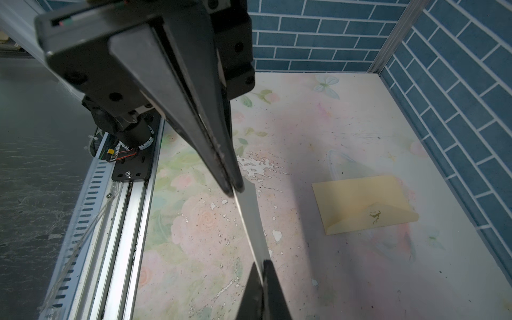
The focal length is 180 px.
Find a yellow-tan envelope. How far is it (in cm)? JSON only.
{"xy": [363, 204], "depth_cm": 41.3}
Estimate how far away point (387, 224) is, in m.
0.396
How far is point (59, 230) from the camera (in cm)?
32.7
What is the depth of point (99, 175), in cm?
38.1
